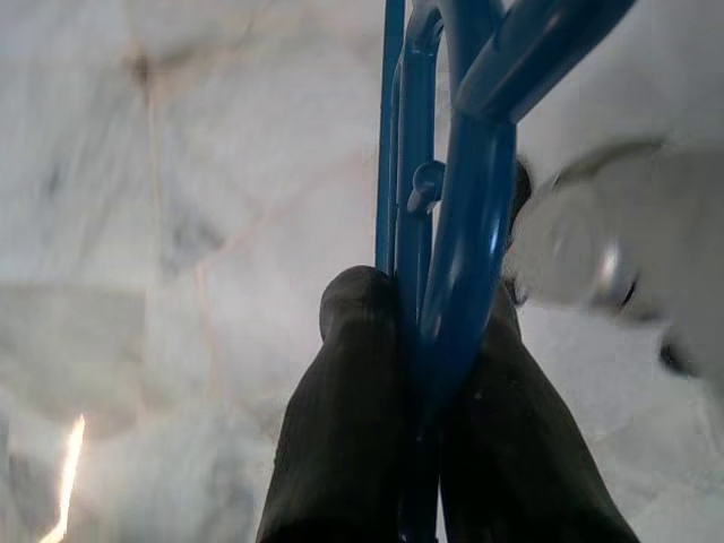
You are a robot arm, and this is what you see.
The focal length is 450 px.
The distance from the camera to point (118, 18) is 0.592 metres.
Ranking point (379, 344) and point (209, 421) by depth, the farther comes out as point (209, 421).
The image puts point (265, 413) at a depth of 0.669 metres.
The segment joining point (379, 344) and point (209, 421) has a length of 0.691 metres.
